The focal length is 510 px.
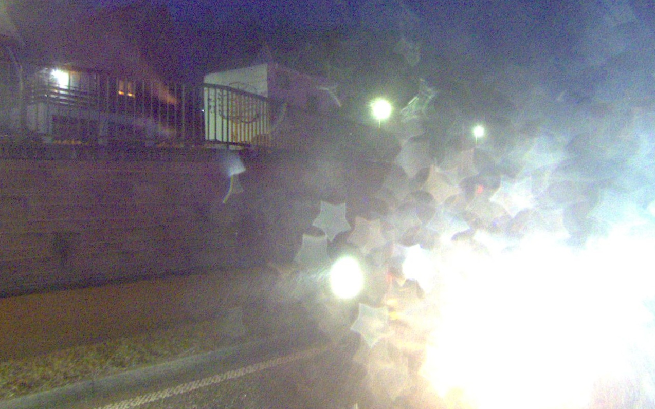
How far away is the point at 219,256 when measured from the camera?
780 centimetres

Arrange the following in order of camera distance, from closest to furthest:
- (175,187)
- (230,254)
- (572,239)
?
1. (572,239)
2. (175,187)
3. (230,254)

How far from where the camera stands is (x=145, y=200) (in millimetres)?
6910

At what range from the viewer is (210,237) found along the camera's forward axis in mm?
7708

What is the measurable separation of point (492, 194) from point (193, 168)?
4154mm

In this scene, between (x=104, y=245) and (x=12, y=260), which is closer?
(x=12, y=260)

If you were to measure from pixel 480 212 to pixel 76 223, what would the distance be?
4.86 metres

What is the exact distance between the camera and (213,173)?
25.4 feet

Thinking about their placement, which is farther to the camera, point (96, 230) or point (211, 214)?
point (211, 214)

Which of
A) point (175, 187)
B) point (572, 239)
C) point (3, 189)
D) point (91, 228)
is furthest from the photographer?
point (175, 187)

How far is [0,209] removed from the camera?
5.59 meters

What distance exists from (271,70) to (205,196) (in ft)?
22.5

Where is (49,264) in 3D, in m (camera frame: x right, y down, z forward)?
(-3.43, 0.72, 6.00)

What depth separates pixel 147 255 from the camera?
6947 millimetres

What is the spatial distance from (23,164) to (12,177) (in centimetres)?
20

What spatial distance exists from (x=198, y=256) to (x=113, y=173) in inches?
69.5

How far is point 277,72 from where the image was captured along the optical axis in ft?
45.4

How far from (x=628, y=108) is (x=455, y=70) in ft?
41.7

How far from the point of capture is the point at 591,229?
152 inches

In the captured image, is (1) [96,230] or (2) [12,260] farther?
(1) [96,230]

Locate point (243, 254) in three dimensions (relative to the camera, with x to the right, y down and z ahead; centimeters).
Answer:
(-136, 78, 820)

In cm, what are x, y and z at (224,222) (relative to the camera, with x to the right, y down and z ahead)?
(-161, 27, 788)

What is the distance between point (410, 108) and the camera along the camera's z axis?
67727mm
